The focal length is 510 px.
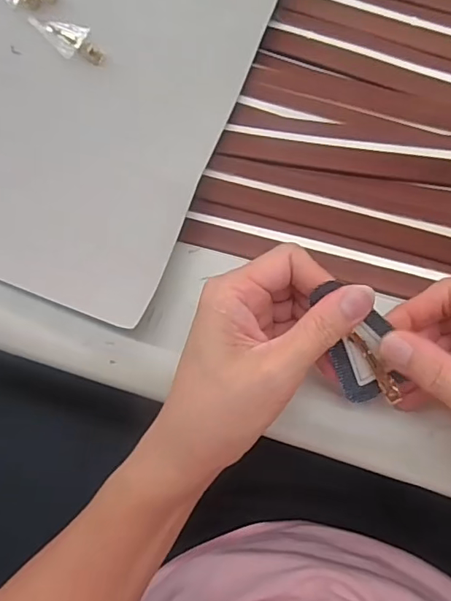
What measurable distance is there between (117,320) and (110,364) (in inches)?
1.38

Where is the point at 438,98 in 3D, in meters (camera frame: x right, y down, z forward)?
(0.129, -0.121, 0.303)

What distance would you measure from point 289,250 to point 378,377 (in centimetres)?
7.8

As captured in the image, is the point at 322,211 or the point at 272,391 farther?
the point at 322,211

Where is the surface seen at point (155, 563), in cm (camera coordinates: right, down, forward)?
(-3.9, 14.7, 28.9)

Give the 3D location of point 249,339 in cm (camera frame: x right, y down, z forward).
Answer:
(1.2, 1.9, 24.6)

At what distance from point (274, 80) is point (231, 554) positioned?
34.9 cm

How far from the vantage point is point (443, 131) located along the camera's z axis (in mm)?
297

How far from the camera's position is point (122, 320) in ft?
0.975

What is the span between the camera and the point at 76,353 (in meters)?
0.321

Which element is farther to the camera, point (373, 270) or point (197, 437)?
point (373, 270)

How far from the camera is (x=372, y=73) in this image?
31.7 centimetres

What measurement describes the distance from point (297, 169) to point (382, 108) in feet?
0.211

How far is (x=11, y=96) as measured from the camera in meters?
0.342

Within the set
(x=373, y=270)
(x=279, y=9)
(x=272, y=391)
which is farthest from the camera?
(x=279, y=9)

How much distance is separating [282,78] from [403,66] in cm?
7.6

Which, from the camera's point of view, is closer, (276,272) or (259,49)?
(276,272)

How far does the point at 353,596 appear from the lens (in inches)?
13.70

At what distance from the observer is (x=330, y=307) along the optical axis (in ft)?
0.796

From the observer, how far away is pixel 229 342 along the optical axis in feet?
0.796

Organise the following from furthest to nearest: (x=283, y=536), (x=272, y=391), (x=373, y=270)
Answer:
(x=283, y=536) → (x=373, y=270) → (x=272, y=391)

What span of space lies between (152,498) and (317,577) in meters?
0.187

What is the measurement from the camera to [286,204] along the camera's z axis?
1.027 feet
